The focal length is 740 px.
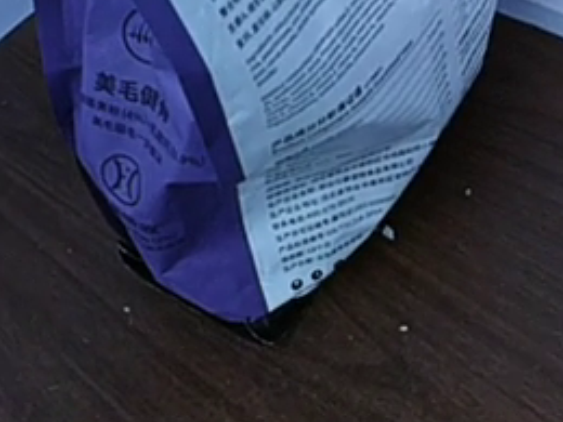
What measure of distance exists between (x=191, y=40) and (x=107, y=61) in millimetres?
56

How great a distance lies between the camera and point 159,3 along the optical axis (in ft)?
0.602

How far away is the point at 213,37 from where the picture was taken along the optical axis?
0.199 meters

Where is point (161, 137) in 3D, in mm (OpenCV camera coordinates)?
(-41, -25, 246)

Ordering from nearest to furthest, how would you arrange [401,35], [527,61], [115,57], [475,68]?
[115,57] → [401,35] → [475,68] → [527,61]

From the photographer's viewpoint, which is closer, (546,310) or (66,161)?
(546,310)

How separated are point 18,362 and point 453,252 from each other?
0.236 metres

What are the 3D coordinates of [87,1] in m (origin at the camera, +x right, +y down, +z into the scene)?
(-0.063, -0.067, 0.226)

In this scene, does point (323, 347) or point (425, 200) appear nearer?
point (323, 347)

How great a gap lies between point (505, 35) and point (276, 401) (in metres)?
0.266

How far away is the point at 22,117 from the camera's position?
489 millimetres

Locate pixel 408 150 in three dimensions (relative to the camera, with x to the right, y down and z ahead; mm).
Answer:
(55, -26, 313)

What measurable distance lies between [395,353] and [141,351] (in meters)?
0.126

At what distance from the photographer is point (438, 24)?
27.6 centimetres

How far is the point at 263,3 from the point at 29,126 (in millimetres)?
323

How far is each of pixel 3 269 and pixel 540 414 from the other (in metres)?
0.304

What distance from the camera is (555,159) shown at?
379 millimetres

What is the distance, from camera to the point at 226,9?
198 millimetres

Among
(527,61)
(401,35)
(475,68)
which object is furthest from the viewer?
(527,61)

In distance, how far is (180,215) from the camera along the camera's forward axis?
0.276 m

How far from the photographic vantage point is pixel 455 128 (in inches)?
15.94

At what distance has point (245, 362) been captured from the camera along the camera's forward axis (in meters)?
0.351
